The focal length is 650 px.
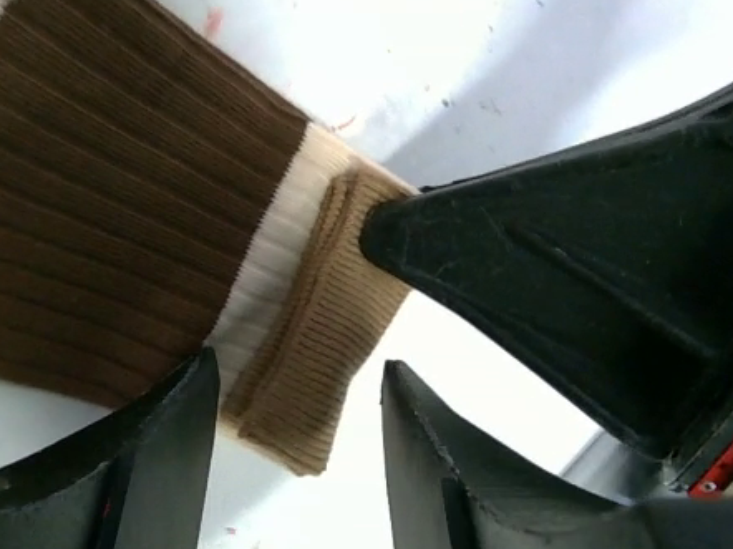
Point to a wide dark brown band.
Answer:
(62,242)

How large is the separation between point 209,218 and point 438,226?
0.166 ft

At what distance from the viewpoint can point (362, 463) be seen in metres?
0.211

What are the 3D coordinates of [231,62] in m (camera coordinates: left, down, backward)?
(0.028, -0.044, -0.135)

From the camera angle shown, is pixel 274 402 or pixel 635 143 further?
pixel 274 402

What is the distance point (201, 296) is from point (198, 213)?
0.063ft

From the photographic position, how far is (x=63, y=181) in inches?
4.64

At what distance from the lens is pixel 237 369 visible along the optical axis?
0.508 ft

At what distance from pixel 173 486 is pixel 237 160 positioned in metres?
0.070

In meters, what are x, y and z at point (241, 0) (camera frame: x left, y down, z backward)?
(0.026, -0.057, -0.136)

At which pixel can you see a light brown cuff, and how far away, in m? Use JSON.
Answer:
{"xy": [327, 292], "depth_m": 0.157}

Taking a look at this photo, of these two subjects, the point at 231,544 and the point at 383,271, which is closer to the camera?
the point at 383,271

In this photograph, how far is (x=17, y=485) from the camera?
0.237ft

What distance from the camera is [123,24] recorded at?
0.118 meters

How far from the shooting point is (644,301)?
0.427 ft

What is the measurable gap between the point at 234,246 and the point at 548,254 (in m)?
0.068

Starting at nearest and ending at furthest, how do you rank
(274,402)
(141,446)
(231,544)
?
1. (141,446)
2. (274,402)
3. (231,544)

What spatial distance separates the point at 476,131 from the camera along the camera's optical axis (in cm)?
19.9

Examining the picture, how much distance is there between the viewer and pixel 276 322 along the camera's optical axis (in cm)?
15.6
